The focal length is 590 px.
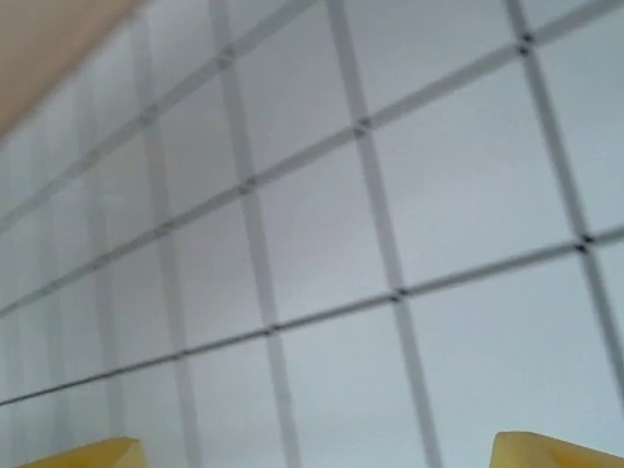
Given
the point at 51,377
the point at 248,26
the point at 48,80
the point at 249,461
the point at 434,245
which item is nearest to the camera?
the point at 434,245

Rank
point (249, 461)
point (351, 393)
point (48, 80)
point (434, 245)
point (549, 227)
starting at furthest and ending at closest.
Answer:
point (48, 80)
point (249, 461)
point (351, 393)
point (434, 245)
point (549, 227)

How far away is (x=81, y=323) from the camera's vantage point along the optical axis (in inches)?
21.40

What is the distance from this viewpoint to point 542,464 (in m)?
0.076

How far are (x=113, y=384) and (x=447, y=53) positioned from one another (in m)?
0.380

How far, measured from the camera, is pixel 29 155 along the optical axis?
25.26 inches

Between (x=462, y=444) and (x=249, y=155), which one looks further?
(x=249, y=155)

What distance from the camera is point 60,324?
1.875ft

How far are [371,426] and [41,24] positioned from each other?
0.489m

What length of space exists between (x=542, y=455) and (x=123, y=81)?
1.682 ft

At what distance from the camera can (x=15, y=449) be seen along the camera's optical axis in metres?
0.619

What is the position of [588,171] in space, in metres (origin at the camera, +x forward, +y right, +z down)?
(0.263, 0.122, -0.027)

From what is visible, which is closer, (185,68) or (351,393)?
(351,393)

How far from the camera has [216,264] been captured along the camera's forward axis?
42.4cm

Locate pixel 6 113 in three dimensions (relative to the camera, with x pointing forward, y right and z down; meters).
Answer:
(0.707, -0.368, -0.145)

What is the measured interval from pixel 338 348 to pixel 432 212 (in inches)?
3.88

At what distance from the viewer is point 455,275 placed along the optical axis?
0.302 metres

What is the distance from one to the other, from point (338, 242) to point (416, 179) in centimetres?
6.2

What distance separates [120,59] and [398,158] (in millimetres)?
317

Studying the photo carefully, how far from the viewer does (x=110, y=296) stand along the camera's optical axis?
51.5 cm

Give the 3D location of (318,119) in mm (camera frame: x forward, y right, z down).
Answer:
(370, 4, -71)

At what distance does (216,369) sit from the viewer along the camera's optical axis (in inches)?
16.39

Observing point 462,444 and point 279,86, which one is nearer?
point 462,444
